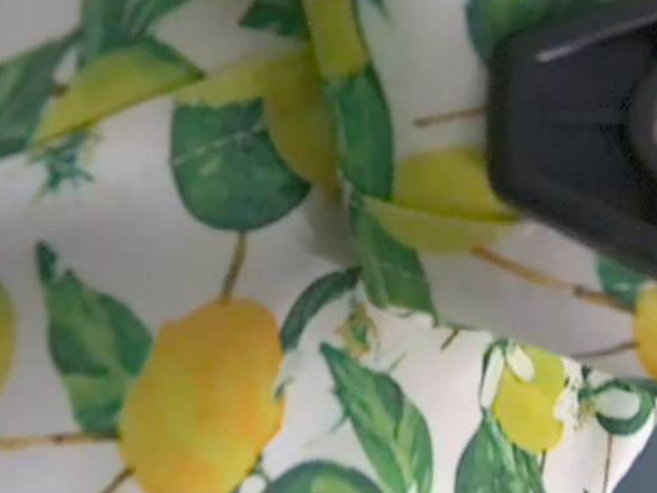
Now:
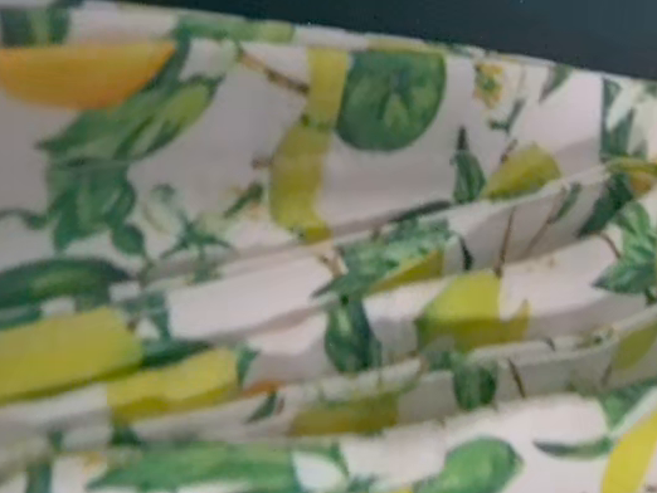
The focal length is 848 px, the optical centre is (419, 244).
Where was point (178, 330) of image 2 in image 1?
out of view
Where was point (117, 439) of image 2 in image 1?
out of view
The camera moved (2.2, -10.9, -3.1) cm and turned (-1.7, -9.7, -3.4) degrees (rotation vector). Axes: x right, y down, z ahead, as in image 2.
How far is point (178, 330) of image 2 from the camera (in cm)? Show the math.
In image 1: out of view, so can't triangulate
Depth by eye ≈ 10.8 cm
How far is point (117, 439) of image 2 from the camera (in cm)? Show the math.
In image 1: out of view, so can't triangulate
Depth by eye ≈ 10.5 cm
